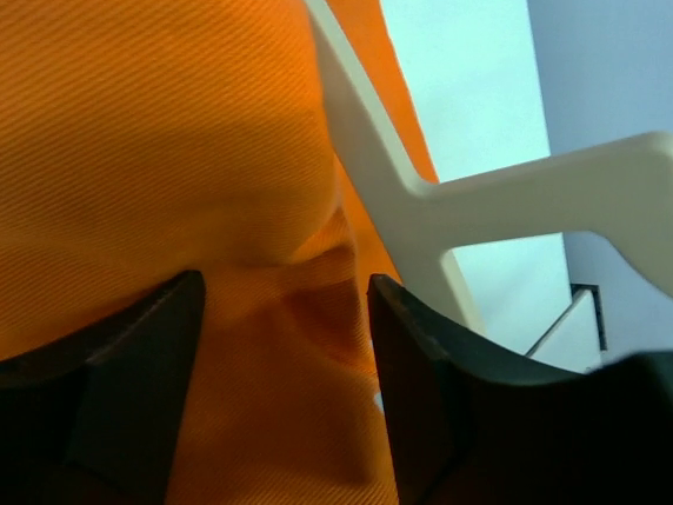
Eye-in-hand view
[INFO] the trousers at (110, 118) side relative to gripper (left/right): left
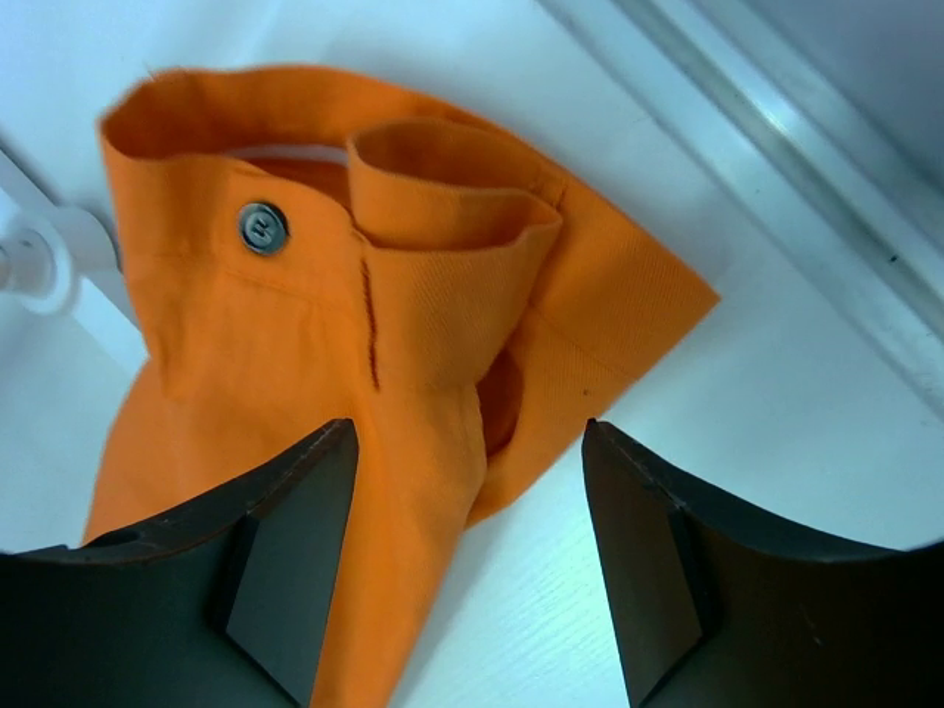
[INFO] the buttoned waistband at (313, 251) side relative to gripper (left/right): left
